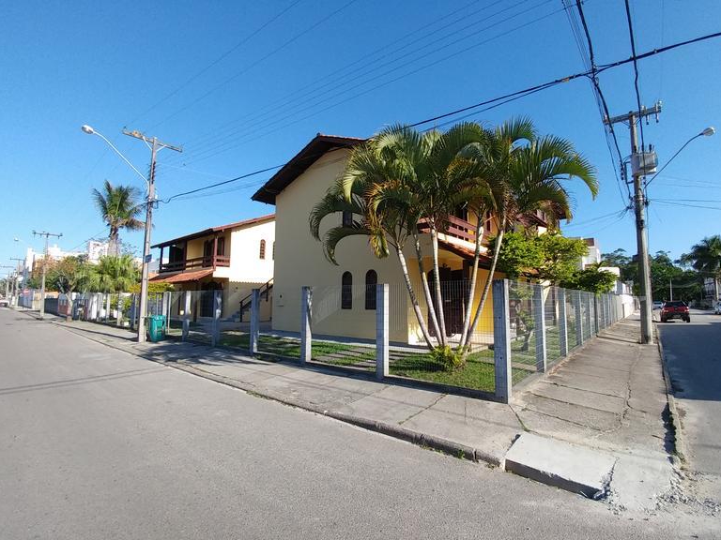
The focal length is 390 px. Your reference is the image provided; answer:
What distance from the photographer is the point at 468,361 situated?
30.1ft

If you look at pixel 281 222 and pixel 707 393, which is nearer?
pixel 707 393

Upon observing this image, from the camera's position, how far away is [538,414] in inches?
235

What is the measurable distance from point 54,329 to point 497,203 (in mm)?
26943

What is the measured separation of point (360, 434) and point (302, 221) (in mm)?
13110

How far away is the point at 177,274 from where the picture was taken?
89.8ft

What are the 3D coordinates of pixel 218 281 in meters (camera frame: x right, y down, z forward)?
(-8.98, 0.74, 25.75)

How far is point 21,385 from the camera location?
8600 mm

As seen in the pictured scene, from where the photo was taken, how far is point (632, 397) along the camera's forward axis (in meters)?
6.97

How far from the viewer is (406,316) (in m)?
11.9

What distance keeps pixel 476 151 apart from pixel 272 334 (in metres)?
11.9

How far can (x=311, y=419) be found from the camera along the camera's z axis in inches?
248

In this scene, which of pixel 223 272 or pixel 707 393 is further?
pixel 223 272

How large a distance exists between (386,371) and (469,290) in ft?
8.74

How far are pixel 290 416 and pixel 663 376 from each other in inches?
341

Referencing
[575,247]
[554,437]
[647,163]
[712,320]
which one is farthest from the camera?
[712,320]

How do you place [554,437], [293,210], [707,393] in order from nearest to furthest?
[554,437], [707,393], [293,210]

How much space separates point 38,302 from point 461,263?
63266 millimetres

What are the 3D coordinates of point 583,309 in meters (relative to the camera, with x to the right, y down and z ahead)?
(7.56, 1.34, 12.70)

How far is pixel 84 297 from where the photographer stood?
1262 inches

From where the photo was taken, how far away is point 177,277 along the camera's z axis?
26.0 metres

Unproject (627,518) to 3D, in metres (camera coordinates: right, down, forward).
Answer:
(2.36, 2.19, 3.28)

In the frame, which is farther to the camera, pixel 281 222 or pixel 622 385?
pixel 281 222
